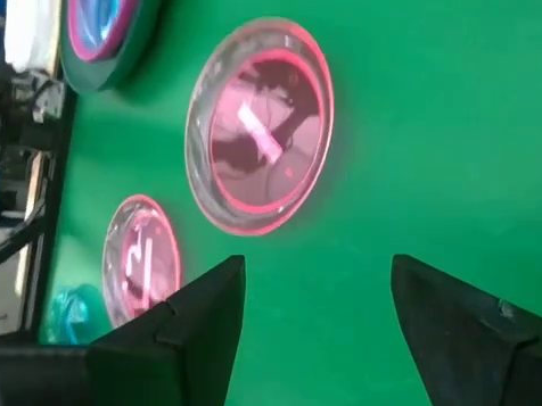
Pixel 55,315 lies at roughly 55.7 centimetres from the camera.
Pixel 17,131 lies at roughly 53.2 centimetres from the camera.
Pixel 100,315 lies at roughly 47.3 centimetres from the camera.
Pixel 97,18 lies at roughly 41.1 centimetres from the camera.
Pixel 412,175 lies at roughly 20.2 centimetres from the camera.
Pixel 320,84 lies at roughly 24.3 centimetres from the camera.
